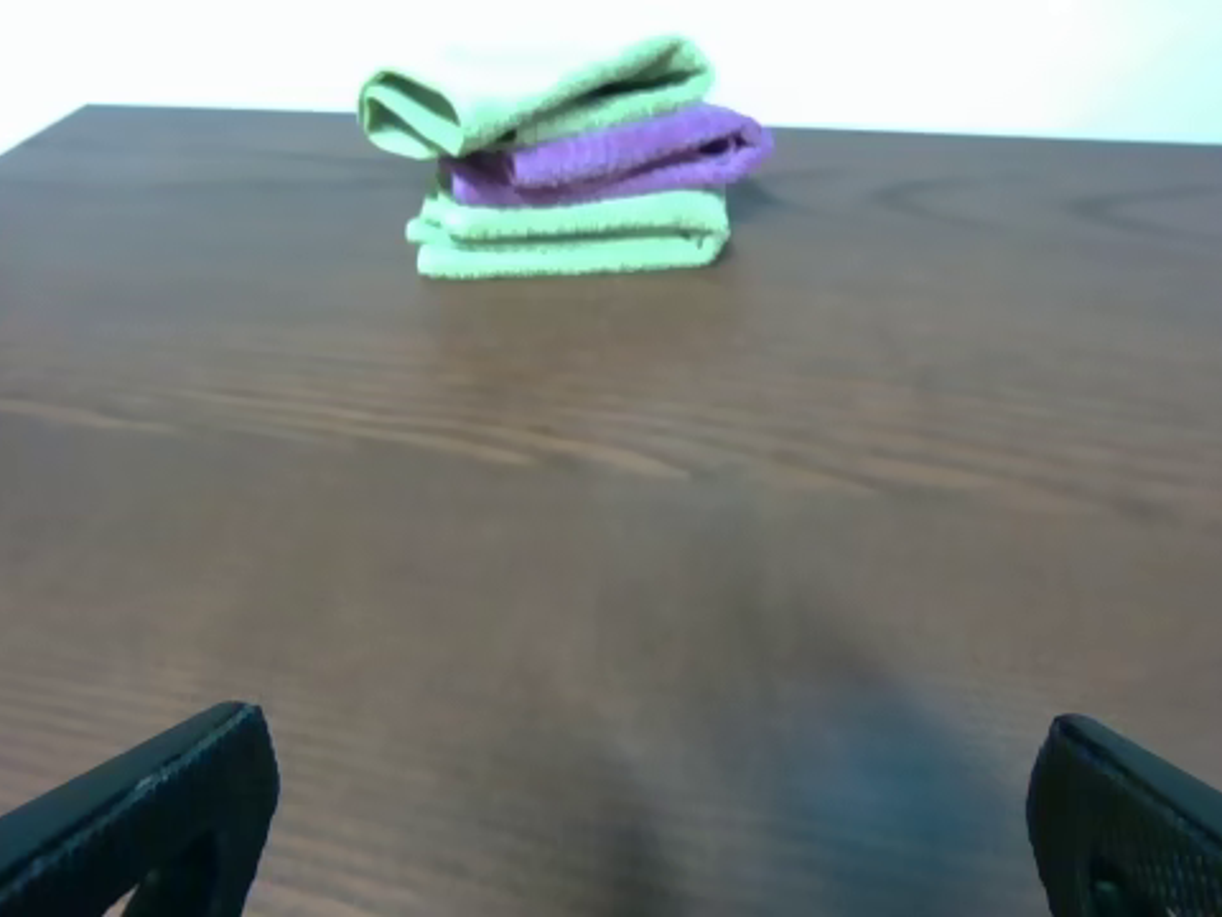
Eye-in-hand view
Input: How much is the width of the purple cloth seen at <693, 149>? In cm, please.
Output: 3.2
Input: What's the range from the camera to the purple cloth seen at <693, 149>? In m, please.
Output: 0.413
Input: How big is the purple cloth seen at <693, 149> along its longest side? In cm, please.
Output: 16.2
